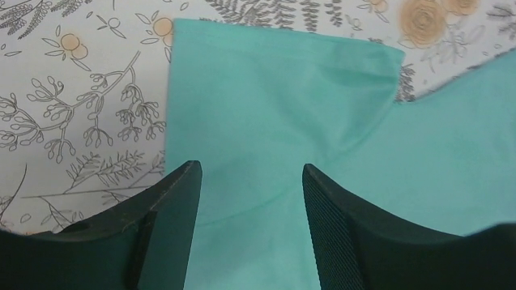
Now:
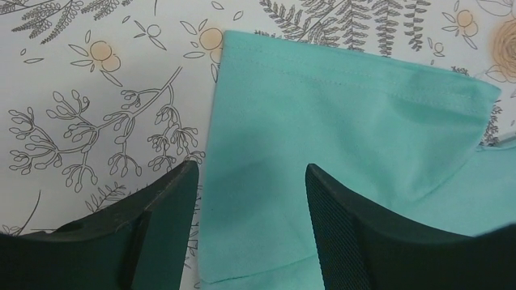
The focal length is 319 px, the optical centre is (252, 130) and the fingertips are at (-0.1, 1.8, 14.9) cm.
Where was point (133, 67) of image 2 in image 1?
[98, 54]
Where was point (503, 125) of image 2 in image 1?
[417, 84]
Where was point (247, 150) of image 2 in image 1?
[201, 117]
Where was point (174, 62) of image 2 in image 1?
[133, 48]
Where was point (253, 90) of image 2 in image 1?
[202, 67]
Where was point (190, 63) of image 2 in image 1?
[147, 48]
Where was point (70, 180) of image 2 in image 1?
[52, 153]
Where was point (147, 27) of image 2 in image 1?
[108, 20]
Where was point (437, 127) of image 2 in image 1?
[357, 87]
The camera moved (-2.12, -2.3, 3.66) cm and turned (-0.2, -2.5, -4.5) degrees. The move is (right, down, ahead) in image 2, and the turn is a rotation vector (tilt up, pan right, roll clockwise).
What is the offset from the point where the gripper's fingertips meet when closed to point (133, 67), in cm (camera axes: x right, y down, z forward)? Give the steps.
In image 1: (98, 54)
Lens distortion: small
Corrected for the turn = (98, 54) rotated by (0.2, 2.5, 4.5) degrees = (121, 43)
Disparity in y = 43 - 67 = -24 px
Pixels from centre = 43 - 130 = -87 px
Depth = (focal length * move down - pixels from centre * move ahead) / disparity = (319 * (-2.3) - (-87) * 3.66) / (-24) = (-733.7 - (-318.42)) / (-24) = -415.28 / (-24) = 17.3 cm
Right of the camera = (x - centre x) * depth / focal length = (133 - 252) * 17.3 / 319 = -6.5 cm
Down from the camera = (y - centre y) * depth / focal length = (67 - 130) * 17.3 / 319 = -3.4 cm
Offset = (right, down, depth) - fingertips = (-6.5, -3.4, 17.3) - (-0.1, 1.8, 14.9) = (-6.4, -5.2, 2.4) cm
Would the fingertips close on that exact spot? no
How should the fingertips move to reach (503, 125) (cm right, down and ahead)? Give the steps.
In image 1: (417, 84)
Lens distortion: small
Corrected for the turn = (417, 84) rotated by (0.2, 2.5, 4.5) degrees = (438, 96)
Disparity in x = 438 - 503 = -65 px
Pixels from centre = 438 - 252 = 186 px
Depth = (focal length * move right - pixels from centre * move ahead) / disparity = (319 * (-2.12) - 186 * 3.66) / (-65) = (-676.28 - 680.76) / (-65) = -1357.04 / (-65) = 20.9 cm
Right of the camera ≈ 16.8 cm
Down from the camera ≈ -0.4 cm
Offset = (right, down, depth) - fingertips = (16.8, -0.4, 20.9) - (-0.1, 1.8, 14.9) = (16.9, -2.2, 6.0) cm
Would the fingertips close on that exact spot? no
